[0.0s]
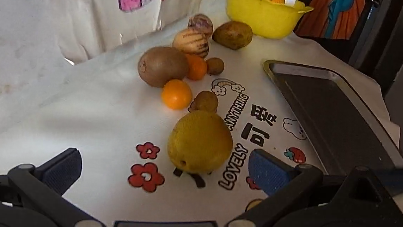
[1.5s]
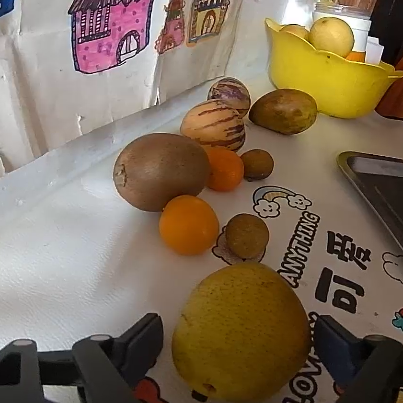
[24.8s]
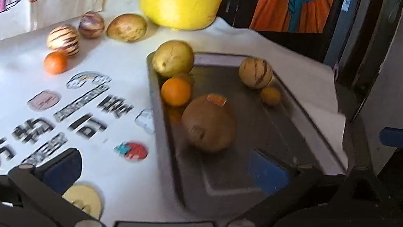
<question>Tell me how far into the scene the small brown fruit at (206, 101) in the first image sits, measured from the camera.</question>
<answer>Around 11.7 inches.</answer>
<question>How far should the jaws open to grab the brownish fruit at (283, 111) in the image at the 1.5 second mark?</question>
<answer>2.7 inches or so.</answer>
